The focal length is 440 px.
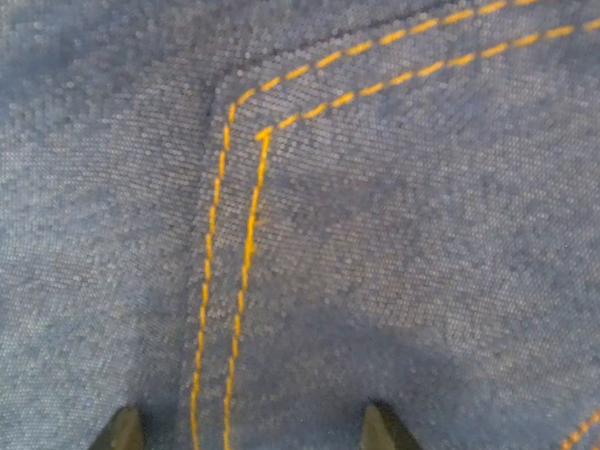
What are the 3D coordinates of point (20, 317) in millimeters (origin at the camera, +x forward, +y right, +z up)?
(97, -63, -19)

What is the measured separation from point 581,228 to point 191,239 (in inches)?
3.10

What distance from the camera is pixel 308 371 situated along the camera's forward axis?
0.106 metres

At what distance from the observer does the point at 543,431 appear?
0.355 ft

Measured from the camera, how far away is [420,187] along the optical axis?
9.3 cm

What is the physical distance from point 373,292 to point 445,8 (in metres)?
0.056

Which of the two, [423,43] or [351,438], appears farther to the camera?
[351,438]

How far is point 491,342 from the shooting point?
0.341 ft

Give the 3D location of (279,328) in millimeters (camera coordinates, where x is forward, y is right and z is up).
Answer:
(104, -6, -22)

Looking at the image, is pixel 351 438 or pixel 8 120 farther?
pixel 351 438

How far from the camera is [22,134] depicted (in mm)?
83

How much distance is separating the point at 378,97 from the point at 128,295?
0.067 meters

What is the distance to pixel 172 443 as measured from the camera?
0.109m

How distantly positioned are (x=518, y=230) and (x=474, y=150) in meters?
0.019

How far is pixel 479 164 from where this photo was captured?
90 millimetres

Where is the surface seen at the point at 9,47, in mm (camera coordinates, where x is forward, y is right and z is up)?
(77, -56, 32)

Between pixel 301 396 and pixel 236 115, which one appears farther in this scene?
pixel 301 396

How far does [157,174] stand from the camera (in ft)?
0.298

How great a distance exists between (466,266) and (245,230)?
0.155ft

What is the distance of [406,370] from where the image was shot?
106 millimetres
